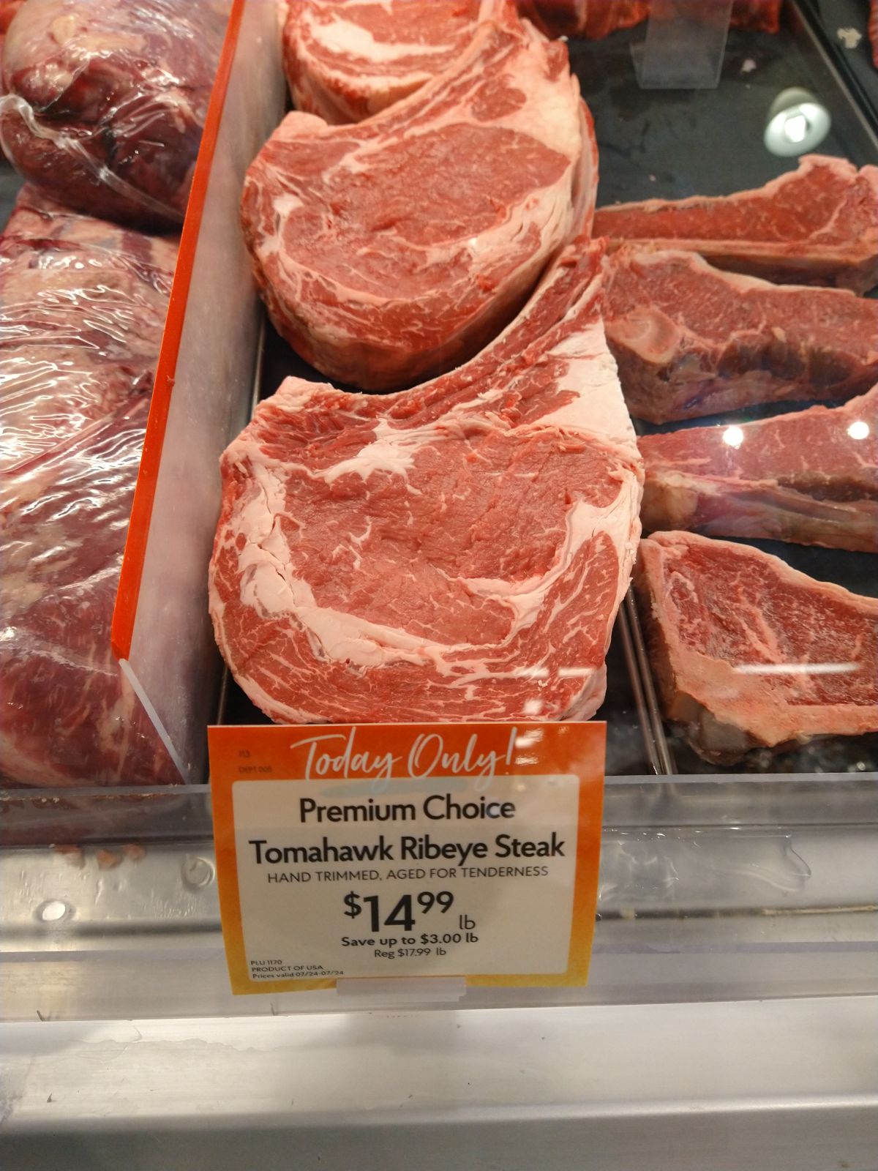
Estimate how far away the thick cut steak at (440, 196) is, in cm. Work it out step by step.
Edges: (268, 315), (591, 126)
Physical size ≈ 27.2 cm
Size in pixels = √((591 − 268)² + (315 − 126)²) = 374 px
Focal length ≈ 1000 px
Distance = focal length × physical size / size in pixels = 1000 × 27.2 / 374 = 72.7 cm
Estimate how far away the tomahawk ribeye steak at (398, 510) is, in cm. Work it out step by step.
Edges: (587, 240), (587, 718)
Physical size ≈ 27.3 cm
Size in pixels = 718 − 240 = 478 px
Distance = focal length × physical size / size in pixels = 1000 × 27.3 / 478 = 57.1 cm
